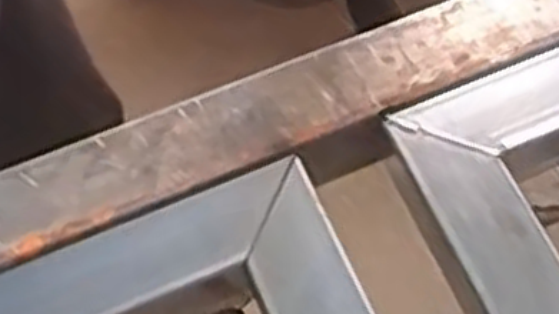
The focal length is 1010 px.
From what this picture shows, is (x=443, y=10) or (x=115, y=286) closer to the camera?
(x=115, y=286)

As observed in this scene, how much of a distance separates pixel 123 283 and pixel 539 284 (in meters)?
0.17

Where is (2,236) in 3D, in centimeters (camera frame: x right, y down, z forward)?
(-11.4, 3.3, 43.5)

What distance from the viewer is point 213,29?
161.1 cm

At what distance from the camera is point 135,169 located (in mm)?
448

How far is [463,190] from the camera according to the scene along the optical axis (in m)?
0.43

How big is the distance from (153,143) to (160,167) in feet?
0.04

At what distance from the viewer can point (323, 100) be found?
45.5cm

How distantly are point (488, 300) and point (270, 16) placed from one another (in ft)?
4.05

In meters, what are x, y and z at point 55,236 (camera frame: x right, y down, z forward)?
(-0.093, 0.033, 0.435)

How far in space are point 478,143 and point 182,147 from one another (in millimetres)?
130

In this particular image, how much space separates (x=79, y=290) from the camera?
428 millimetres

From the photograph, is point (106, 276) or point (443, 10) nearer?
point (106, 276)

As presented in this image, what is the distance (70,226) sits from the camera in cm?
43.7

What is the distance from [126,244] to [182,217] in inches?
0.99

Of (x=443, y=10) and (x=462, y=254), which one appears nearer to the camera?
(x=462, y=254)

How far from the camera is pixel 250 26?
1603 mm

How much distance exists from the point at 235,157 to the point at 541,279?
141 mm

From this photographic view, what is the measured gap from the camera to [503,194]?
42.6 centimetres

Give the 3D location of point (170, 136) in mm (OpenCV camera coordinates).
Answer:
(-48, -9, 454)

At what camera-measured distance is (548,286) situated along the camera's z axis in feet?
1.33
